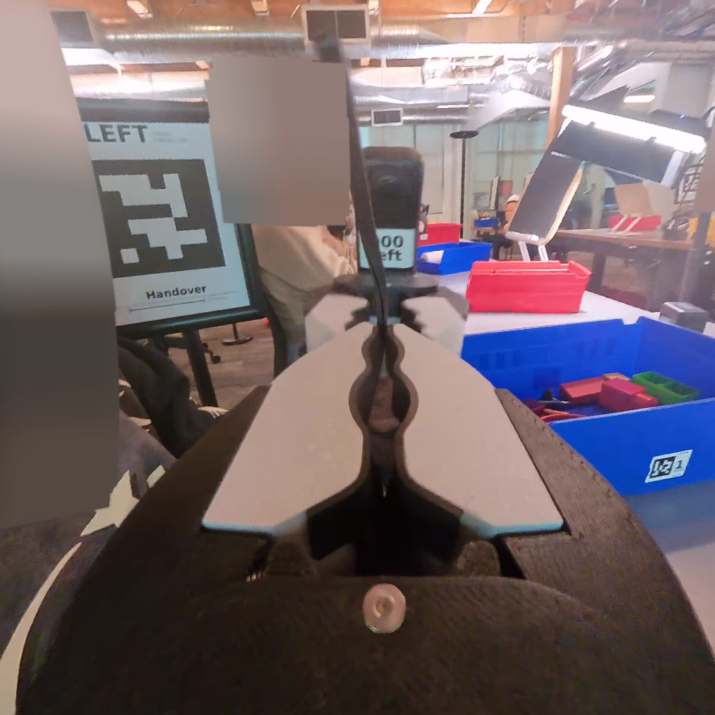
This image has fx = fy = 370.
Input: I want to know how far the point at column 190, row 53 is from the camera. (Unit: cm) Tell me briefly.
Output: In camera coordinates, the point at column 190, row 53 has a depth of 401.9 cm.
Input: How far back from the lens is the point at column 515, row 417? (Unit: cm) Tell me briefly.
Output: In camera coordinates, the point at column 515, row 417 has a depth of 8.4 cm.
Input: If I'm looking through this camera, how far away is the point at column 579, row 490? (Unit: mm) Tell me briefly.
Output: In this image, the depth of the point at column 579, row 490 is roughly 68 mm.
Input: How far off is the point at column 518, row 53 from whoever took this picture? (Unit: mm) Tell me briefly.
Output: The point at column 518, row 53 appears at a camera distance of 4220 mm.
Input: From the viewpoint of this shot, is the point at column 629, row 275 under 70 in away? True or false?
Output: False
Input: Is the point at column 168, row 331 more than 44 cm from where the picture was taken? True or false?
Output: True
